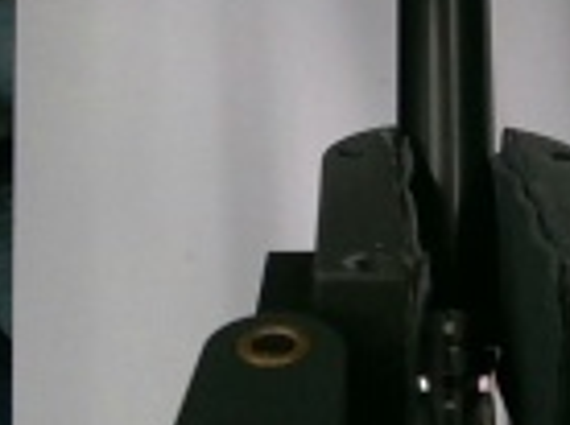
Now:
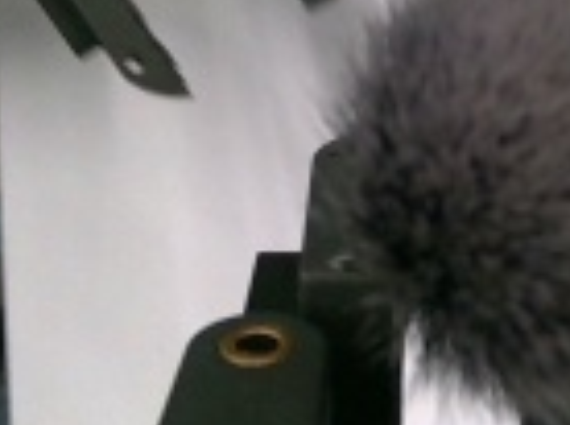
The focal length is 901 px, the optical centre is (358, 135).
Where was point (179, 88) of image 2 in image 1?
moved
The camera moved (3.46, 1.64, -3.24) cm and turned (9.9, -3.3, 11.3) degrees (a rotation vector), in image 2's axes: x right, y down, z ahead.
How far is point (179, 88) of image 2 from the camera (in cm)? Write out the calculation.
Match in image 1: it moved, so can't triangulate
Estimated depth ≈ 18.5 cm
